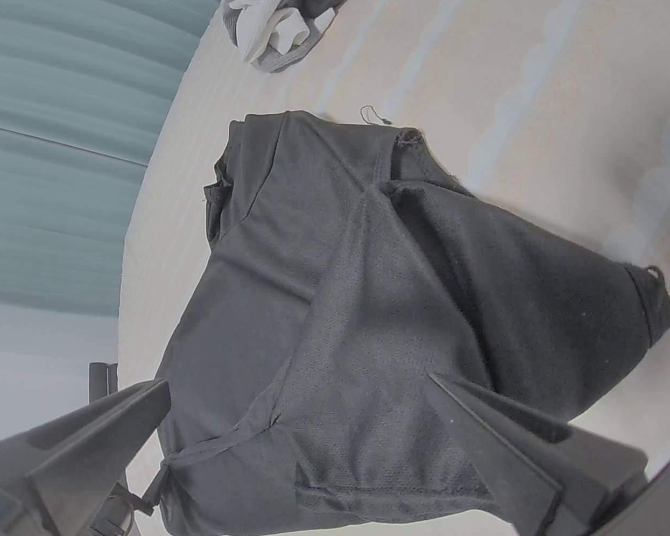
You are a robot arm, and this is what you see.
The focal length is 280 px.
which is nearer, the surface at (480, 129) or the surface at (108, 216)
surface at (480, 129)
which is nearer, the surface at (239, 47) or the surface at (478, 89)
surface at (478, 89)
which is nearer, the surface at (238, 152) or the surface at (400, 209)
surface at (400, 209)
How far away does the surface at (330, 411) sit from the point where this was shot in inches?
6.4
